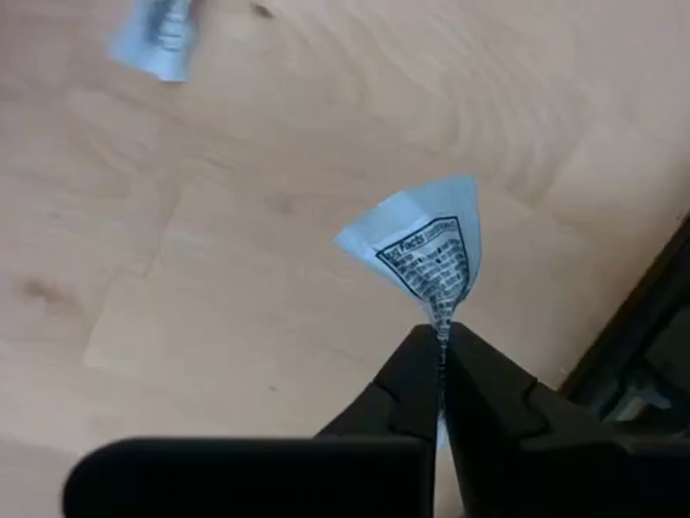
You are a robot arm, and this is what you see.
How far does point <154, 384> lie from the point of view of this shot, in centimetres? 20.4 centimetres
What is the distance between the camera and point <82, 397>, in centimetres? 20.3 centimetres
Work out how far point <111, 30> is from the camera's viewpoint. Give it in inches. 6.0 inches
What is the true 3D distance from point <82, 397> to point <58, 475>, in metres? 0.044 metres
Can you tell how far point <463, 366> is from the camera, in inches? 3.1 inches
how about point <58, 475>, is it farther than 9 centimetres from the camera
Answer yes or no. Yes
